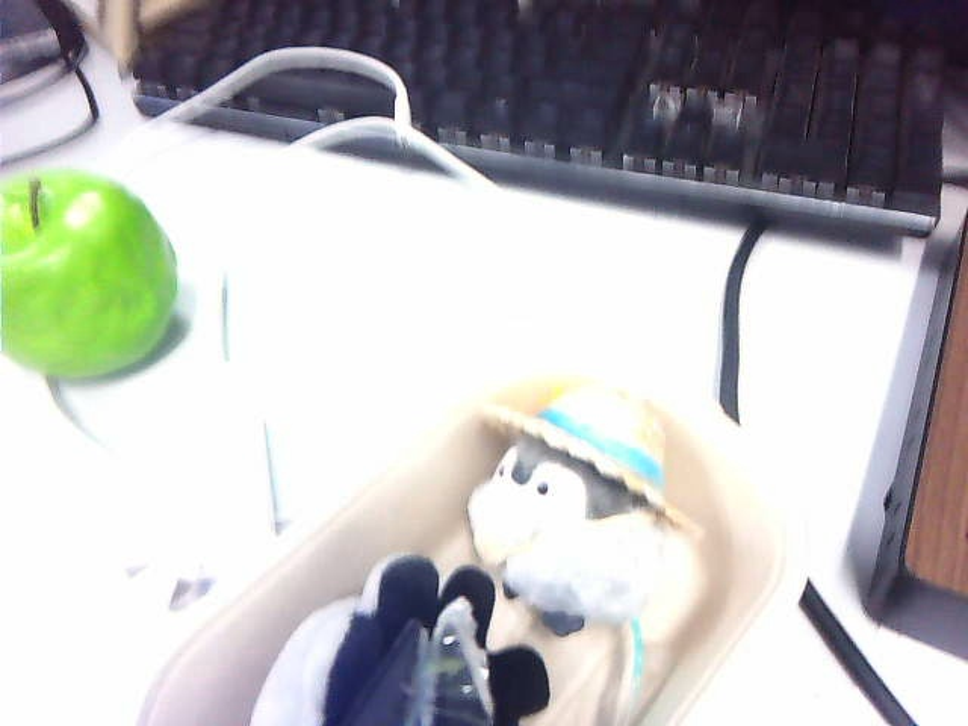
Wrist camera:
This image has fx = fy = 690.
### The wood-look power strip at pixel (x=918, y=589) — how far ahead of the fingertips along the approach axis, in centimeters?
I'd say 7.4 cm.

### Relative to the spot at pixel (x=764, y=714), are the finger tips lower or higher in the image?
In the image, the finger tips appear higher than the spot at pixel (x=764, y=714).

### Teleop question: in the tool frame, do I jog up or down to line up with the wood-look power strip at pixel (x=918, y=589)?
Move down.

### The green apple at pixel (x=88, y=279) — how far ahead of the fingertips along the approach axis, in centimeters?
I'd say 16.3 cm.

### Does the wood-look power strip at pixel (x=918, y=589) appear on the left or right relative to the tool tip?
Going by the photo, right.

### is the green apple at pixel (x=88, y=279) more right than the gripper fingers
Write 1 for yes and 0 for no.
0

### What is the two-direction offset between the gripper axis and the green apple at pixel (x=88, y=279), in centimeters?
Go 14.0 cm left and 2.3 cm down.

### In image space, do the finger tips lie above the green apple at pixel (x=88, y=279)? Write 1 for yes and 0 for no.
0.

